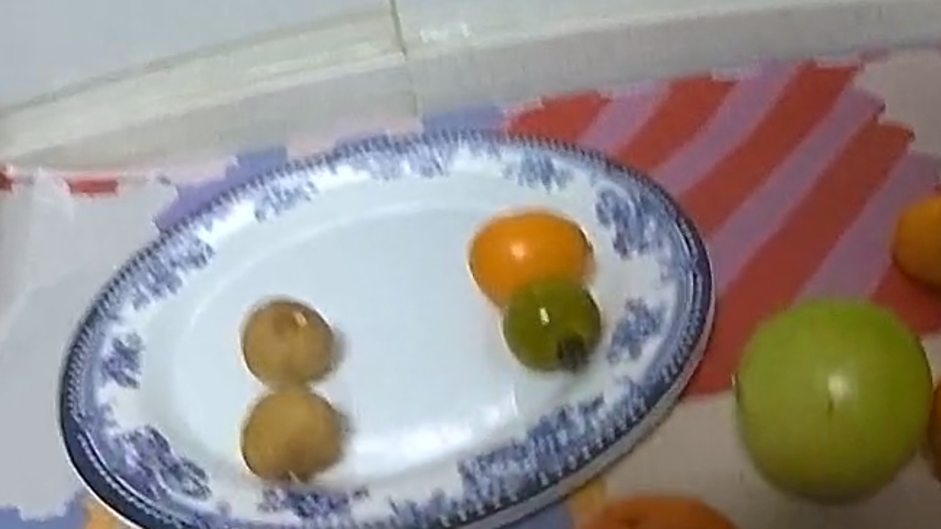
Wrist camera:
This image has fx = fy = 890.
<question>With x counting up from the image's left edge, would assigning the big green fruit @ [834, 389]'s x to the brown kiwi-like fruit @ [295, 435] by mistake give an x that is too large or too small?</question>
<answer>Too large</answer>
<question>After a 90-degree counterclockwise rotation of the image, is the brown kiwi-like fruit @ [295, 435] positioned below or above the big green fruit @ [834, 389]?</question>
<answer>Below</answer>
